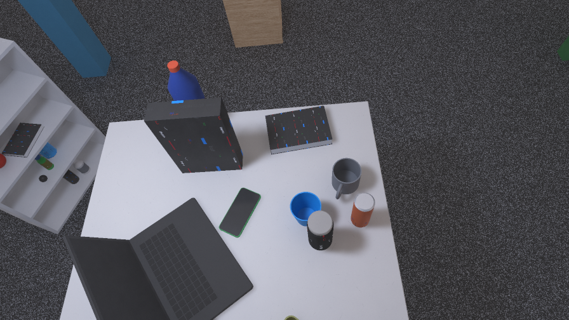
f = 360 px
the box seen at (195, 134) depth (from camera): 966 millimetres
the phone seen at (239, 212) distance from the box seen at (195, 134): 270 millimetres
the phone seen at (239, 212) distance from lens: 1069 millimetres
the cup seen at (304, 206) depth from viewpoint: 1057 millimetres
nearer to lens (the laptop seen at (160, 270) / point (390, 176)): the laptop seen at (160, 270)
